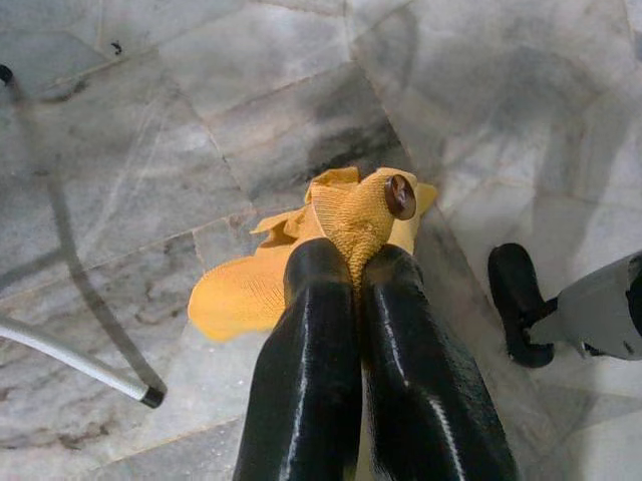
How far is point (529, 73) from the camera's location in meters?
0.66

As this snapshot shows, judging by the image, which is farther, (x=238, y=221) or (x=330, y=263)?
(x=238, y=221)

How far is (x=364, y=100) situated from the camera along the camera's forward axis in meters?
0.67

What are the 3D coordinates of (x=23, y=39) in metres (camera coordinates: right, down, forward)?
(-0.508, -0.343, 0.684)

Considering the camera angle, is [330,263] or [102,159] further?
[102,159]

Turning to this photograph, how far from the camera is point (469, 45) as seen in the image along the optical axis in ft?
2.18

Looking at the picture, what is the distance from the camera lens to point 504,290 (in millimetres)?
639

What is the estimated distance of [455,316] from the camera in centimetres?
66.2

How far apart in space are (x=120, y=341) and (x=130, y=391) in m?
0.09

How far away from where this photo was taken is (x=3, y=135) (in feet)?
2.21

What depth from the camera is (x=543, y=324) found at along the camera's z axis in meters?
0.56

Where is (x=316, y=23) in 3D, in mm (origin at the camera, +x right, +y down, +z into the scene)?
(-12, -365, 673)

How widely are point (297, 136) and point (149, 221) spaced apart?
0.910 ft

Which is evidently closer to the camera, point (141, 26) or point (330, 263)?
point (330, 263)

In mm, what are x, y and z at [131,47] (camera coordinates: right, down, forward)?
(-324, -328, 680)

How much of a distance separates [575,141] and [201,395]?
728mm

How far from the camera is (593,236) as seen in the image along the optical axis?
661 mm

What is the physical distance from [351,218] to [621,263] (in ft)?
1.32

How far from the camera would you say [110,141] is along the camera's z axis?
2.194ft

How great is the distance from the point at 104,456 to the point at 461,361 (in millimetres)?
765

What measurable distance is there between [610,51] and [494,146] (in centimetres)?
24.8
